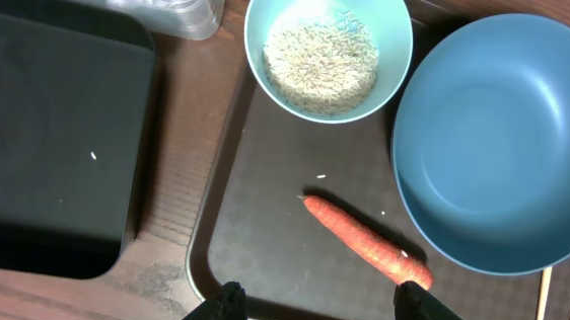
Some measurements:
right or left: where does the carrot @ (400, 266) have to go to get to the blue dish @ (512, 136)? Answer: right
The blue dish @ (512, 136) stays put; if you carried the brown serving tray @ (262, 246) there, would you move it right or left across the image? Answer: right
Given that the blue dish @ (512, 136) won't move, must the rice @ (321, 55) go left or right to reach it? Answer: right
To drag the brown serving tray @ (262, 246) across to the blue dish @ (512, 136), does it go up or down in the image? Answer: up
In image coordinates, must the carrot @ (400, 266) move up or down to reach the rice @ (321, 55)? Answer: up
